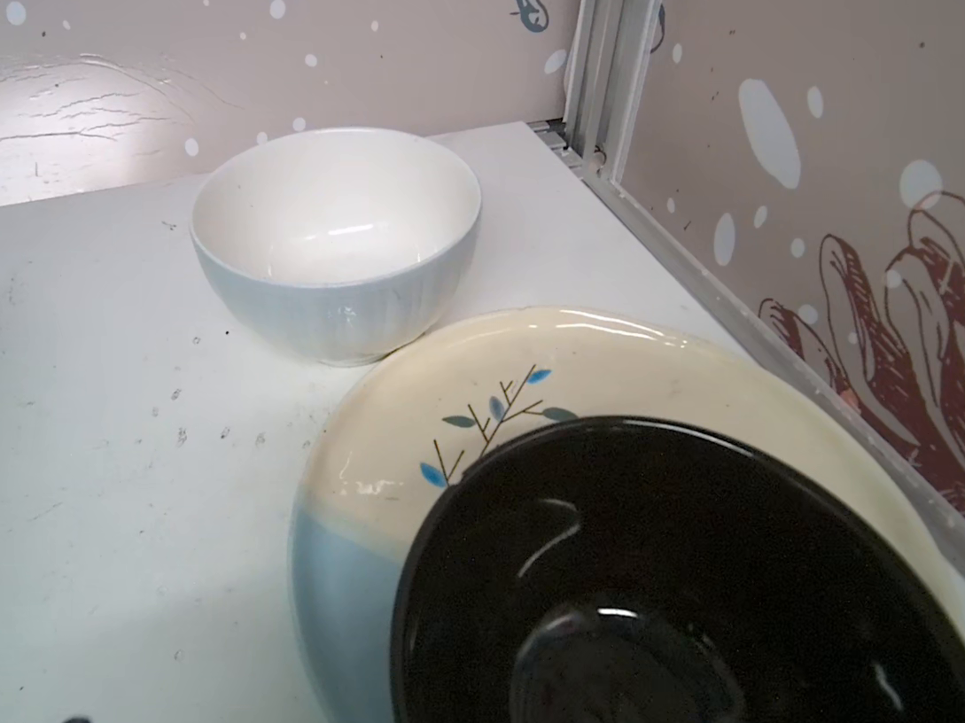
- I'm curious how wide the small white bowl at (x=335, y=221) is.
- ~117 mm
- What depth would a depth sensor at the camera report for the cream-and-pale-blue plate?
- ~259 mm
